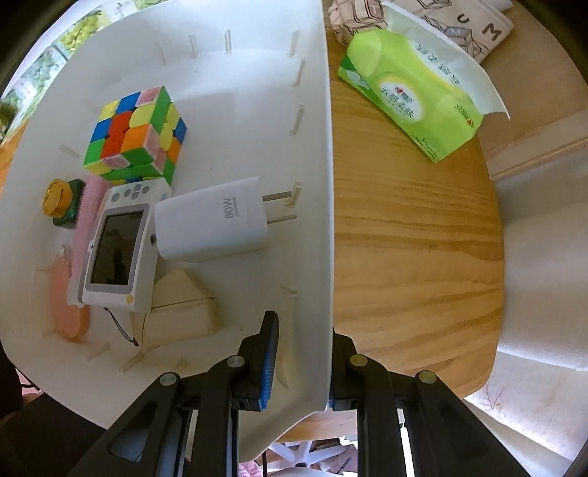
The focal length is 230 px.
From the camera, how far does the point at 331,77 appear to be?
0.560 feet

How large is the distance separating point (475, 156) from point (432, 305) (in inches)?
7.45

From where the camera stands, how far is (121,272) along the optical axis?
106 millimetres

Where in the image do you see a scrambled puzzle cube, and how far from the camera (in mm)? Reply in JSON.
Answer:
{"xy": [136, 133], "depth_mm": 94}

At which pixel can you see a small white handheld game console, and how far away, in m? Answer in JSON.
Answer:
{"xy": [117, 250], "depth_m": 0.110}

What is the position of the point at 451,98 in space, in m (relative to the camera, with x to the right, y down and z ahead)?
(0.120, -0.126, 0.113)

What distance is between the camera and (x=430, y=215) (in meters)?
0.171

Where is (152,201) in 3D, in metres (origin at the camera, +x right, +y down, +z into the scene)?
(-0.095, -0.037, 0.122)

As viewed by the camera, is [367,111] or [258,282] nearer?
[258,282]

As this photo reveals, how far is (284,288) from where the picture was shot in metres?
0.147

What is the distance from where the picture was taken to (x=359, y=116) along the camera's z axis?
0.558ft

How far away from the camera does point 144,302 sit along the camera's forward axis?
113mm

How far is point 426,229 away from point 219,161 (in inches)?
6.94

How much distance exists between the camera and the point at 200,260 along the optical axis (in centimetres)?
13.9

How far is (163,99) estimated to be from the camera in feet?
0.335

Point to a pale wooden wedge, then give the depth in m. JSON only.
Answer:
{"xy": [183, 305], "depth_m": 0.122}

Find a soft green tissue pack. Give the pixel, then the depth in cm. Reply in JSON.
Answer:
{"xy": [415, 95], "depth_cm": 13.0}

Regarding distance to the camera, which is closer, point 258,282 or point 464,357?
point 258,282

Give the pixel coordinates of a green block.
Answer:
(60, 202)

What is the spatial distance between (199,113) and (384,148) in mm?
165

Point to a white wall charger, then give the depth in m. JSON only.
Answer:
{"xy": [211, 219], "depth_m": 0.099}

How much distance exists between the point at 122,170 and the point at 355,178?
0.566 feet
